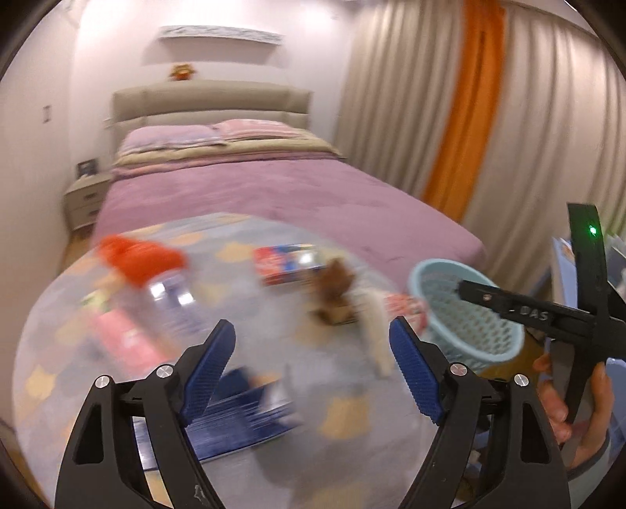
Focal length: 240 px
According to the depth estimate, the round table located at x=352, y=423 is 0.19 meters from the camera.
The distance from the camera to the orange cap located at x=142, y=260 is 0.23 meters.
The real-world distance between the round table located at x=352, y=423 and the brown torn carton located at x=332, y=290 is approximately 0.15 meters.
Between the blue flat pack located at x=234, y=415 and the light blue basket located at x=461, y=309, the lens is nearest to the blue flat pack.
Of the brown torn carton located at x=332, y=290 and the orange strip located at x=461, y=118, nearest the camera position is the brown torn carton.
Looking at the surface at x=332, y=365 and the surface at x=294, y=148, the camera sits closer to the surface at x=332, y=365.
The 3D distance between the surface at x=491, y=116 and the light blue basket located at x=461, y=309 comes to 1.75 meters.
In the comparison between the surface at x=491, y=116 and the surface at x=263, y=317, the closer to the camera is the surface at x=263, y=317.
